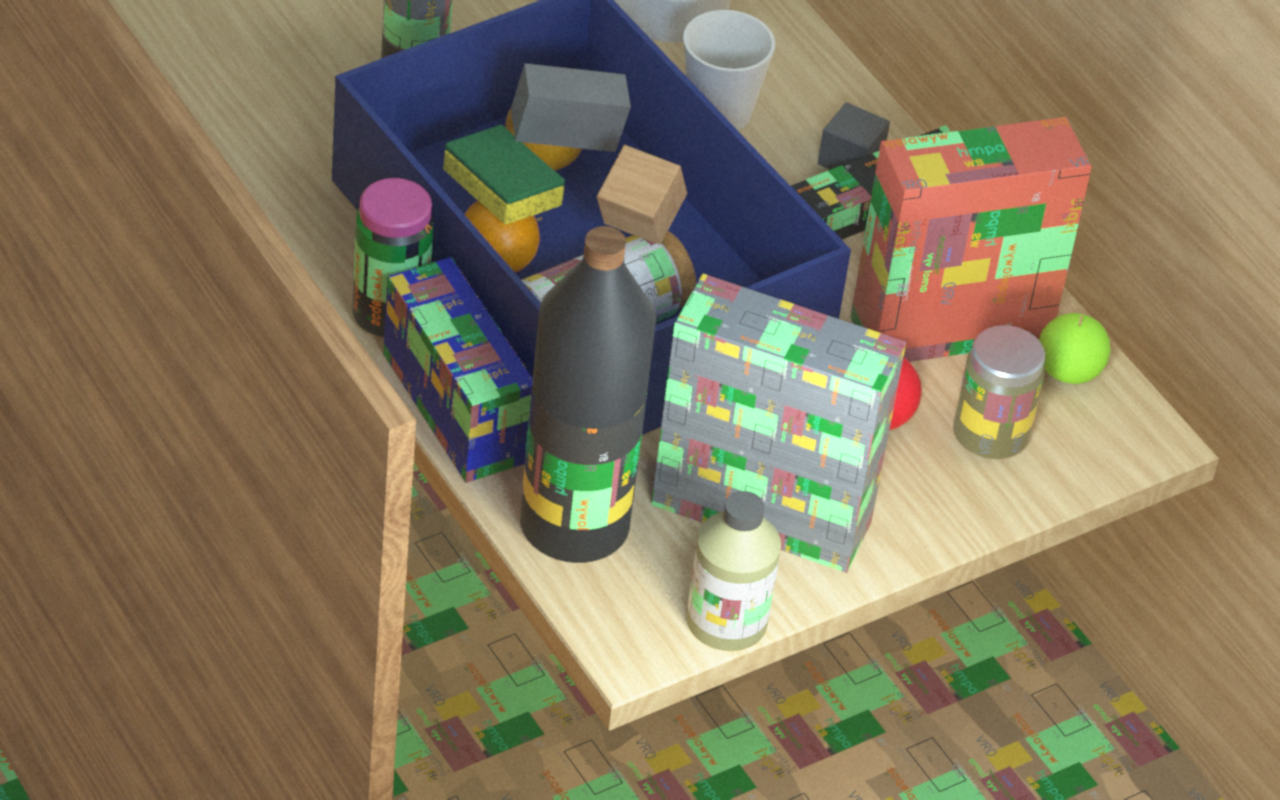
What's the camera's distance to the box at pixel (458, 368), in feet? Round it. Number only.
10
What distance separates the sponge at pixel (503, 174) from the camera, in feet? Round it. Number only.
11
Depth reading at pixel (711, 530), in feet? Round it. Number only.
10
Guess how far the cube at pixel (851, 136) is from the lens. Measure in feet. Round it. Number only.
11
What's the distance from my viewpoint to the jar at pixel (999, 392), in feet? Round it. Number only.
10
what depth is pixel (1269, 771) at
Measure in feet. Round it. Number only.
12
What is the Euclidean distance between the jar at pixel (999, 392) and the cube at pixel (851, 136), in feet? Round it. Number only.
1
